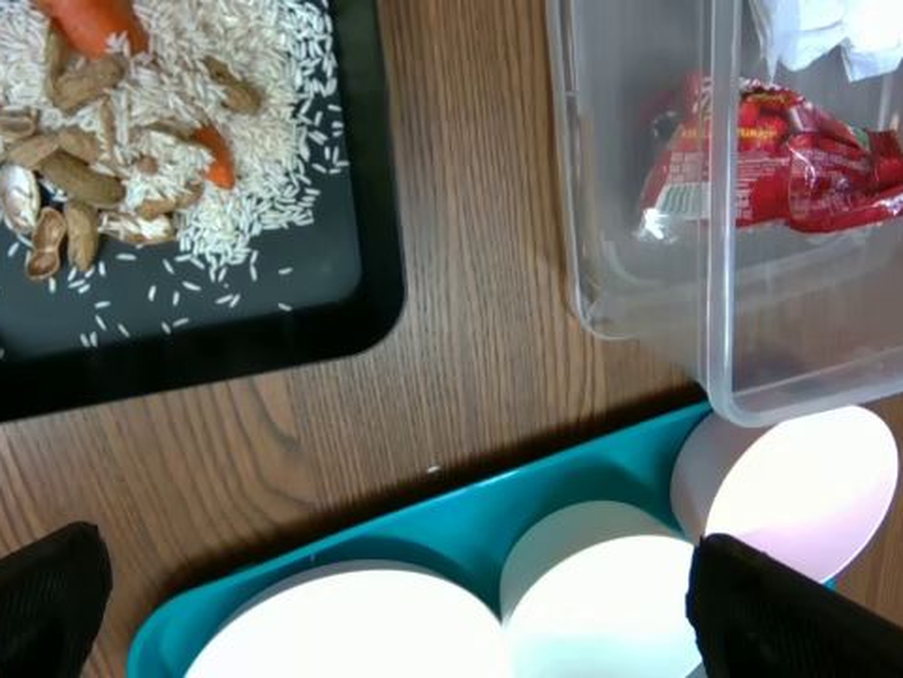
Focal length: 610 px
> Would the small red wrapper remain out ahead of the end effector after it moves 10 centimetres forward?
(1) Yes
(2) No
1
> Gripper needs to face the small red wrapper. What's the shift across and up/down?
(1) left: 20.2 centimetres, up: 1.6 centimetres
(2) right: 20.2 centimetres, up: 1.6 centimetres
2
